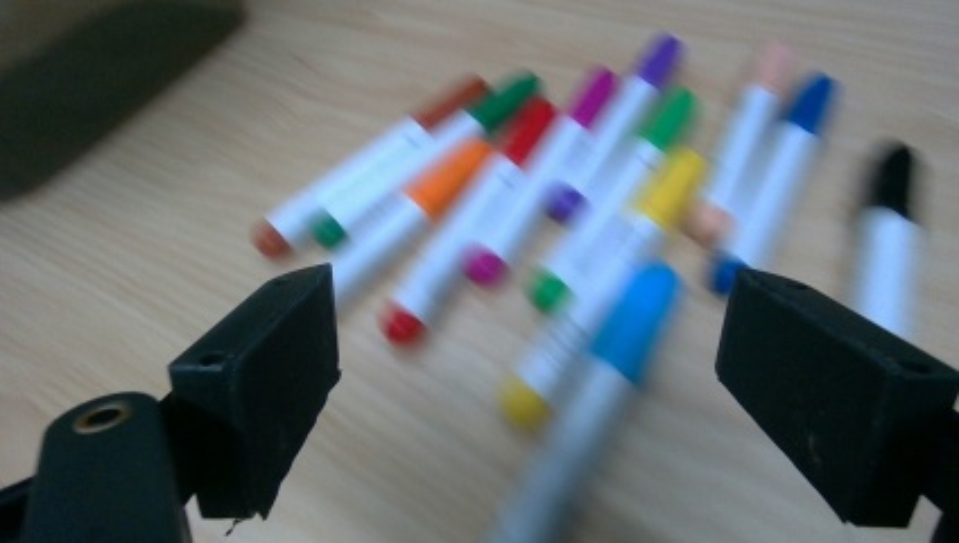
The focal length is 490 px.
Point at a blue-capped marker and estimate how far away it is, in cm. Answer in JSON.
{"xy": [747, 247], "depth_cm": 17.6}
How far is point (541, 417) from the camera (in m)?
0.155
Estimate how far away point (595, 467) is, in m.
0.148
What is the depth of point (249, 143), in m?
0.252
